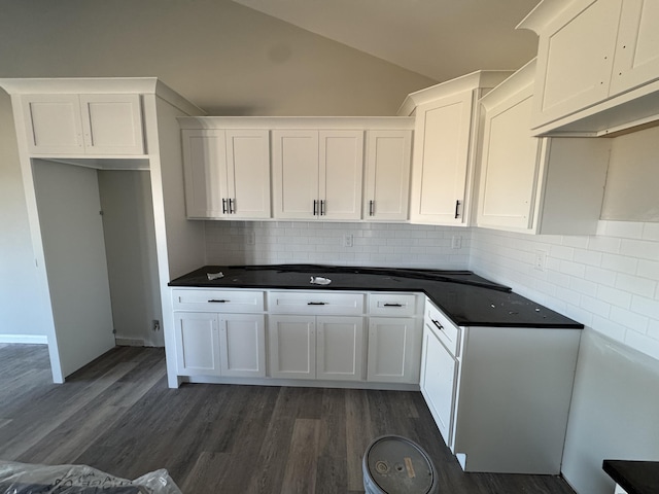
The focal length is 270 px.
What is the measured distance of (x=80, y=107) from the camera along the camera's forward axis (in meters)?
2.05

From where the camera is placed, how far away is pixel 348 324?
2258 mm

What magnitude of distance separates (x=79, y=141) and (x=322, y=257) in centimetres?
223

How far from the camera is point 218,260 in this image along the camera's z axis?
114 inches

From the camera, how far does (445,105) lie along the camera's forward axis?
6.76 ft

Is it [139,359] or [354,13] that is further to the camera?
[139,359]

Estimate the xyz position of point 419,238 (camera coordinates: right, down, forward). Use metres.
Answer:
(0.93, -0.09, 2.75)

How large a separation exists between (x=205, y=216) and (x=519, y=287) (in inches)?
108

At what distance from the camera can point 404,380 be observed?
2.29 metres

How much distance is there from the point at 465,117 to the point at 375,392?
2.35 m

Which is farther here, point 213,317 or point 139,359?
point 139,359

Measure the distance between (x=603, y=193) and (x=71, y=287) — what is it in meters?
4.10

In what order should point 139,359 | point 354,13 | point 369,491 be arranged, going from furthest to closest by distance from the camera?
point 139,359, point 354,13, point 369,491

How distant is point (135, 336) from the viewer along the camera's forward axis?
119 inches

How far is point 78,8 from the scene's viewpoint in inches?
101

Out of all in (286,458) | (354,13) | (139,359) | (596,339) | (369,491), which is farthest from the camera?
(139,359)

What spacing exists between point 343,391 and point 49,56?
4312 millimetres

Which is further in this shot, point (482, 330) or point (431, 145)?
point (431, 145)

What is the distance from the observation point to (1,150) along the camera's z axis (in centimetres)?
277

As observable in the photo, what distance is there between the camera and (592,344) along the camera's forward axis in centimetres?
141

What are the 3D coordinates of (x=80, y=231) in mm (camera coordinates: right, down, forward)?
(-2437, -156, 2605)

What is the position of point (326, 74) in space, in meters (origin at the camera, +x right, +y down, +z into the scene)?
(-0.03, -1.73, 2.66)

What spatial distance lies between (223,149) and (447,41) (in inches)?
81.7
